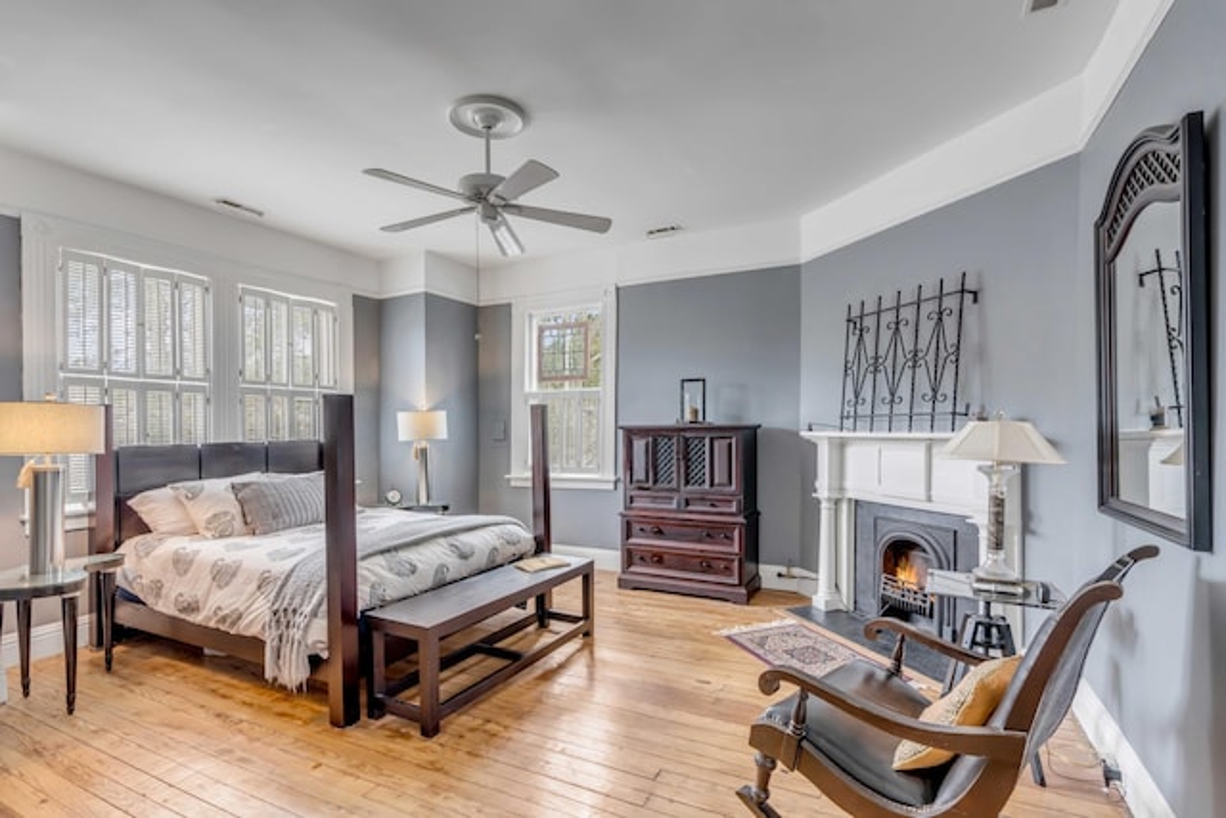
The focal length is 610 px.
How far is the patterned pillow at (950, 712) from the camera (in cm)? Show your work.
Opposite edges: (1016, 655), (902, 771)
Real size: about 42.4 cm
Apparent size = sqrt((1016 - 902)^2 + (771 - 655)^2) = 163 px
Distance = focal length * real size / apparent size = 610 * 42.4 / 163 = 158.7 cm
